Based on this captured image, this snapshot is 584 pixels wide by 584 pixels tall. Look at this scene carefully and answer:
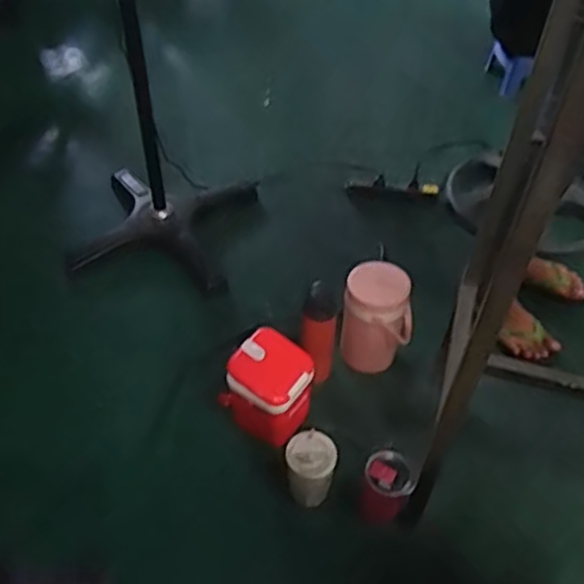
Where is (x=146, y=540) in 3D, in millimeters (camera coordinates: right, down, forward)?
(-352, 601, 1496)

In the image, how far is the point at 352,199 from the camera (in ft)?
7.04

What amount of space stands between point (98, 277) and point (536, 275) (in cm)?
122.5

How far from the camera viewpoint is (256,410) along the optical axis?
137.5 centimetres

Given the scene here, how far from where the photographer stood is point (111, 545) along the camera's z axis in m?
1.50

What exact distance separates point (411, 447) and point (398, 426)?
0.06m

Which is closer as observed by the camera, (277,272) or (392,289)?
(392,289)

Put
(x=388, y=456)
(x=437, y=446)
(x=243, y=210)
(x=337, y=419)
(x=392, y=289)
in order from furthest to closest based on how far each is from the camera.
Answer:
(x=243, y=210)
(x=337, y=419)
(x=392, y=289)
(x=388, y=456)
(x=437, y=446)

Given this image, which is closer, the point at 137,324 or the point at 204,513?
the point at 204,513

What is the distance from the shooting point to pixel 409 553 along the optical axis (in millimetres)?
1420

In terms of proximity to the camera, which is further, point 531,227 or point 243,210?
point 243,210

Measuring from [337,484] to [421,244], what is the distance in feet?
3.27

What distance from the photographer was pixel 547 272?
181.3 centimetres

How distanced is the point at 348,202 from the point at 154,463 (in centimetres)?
106.2

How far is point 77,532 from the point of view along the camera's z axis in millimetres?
1506

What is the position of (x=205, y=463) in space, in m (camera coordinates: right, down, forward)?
(-0.213, 0.417, 1.533)

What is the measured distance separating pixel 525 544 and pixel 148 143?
56.57 inches

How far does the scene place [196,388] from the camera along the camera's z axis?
5.099 feet

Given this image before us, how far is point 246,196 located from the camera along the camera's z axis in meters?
2.10

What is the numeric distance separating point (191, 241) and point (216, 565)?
3.057 feet

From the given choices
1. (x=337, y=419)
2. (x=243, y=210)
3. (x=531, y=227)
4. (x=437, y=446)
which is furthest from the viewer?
(x=243, y=210)

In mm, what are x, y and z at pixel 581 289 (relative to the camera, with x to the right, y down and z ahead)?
(775, -3, 1872)

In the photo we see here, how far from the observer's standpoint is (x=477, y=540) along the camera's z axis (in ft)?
4.53
